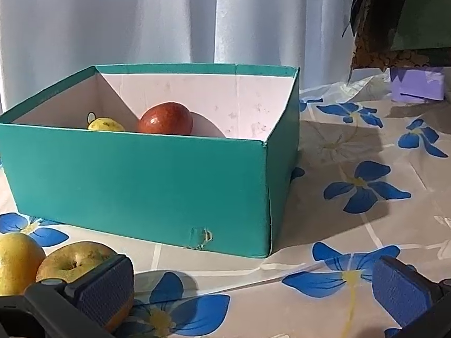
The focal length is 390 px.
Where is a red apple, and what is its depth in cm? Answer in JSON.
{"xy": [165, 118], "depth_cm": 45.2}
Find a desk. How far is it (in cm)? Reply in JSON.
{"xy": [430, 138], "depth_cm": 51.1}
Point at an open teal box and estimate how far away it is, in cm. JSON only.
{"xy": [152, 180], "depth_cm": 30.4}
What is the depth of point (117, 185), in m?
0.316
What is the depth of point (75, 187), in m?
0.331
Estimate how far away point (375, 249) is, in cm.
32.3
